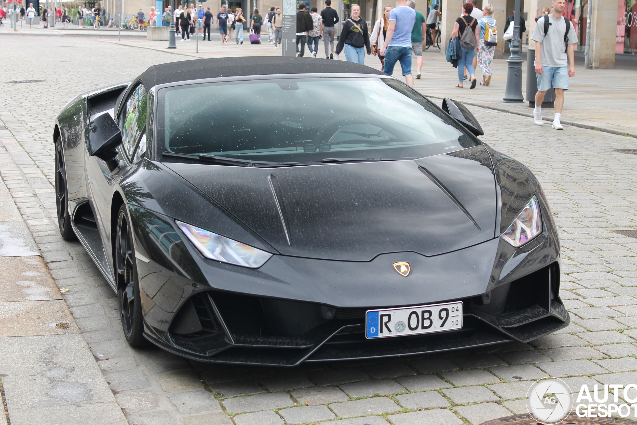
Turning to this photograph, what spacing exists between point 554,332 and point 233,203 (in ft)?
5.28

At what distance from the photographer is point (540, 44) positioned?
11.7 meters

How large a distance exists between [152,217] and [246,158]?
69cm

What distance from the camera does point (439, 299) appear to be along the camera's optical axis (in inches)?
123

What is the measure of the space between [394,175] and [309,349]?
105 cm

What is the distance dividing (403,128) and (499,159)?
57cm

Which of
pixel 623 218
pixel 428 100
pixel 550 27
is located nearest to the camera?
pixel 428 100

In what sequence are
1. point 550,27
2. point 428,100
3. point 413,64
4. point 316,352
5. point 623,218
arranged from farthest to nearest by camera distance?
point 413,64 > point 550,27 > point 623,218 > point 428,100 > point 316,352

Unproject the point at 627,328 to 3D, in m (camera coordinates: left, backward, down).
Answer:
(-1.57, -3.97, 0.59)

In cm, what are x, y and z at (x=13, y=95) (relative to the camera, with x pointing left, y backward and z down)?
(605, -1550, -232)

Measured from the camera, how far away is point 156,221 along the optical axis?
3399 mm

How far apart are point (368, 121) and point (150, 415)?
6.87 feet

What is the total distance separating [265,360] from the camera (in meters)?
3.12

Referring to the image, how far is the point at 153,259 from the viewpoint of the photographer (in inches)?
132

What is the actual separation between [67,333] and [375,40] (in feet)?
55.7

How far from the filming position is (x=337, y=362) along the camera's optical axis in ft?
10.3

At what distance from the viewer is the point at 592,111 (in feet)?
45.4

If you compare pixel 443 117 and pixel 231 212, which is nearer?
pixel 231 212

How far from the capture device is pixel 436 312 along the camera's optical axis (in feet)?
10.3

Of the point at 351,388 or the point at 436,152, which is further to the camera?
the point at 436,152

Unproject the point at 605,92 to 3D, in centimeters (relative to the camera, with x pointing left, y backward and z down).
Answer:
(-632, -1720, -263)

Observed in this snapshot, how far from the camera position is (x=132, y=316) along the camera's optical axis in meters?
3.71

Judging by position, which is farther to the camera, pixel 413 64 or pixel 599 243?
pixel 413 64
